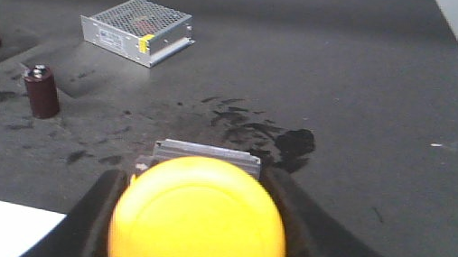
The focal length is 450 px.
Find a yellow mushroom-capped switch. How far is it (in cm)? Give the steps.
Location: (197, 236)
Edge pixels: (108, 239), (284, 239)
Size in the image = 284 - 108 = 176 px
Real size ≈ 3.6 cm
Distance = focal length · real size / size in the image = 450 · 3.6 / 176 = 9.2 cm
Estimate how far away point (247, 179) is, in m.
0.097
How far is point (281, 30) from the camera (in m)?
0.682
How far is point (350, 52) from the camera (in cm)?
62.4
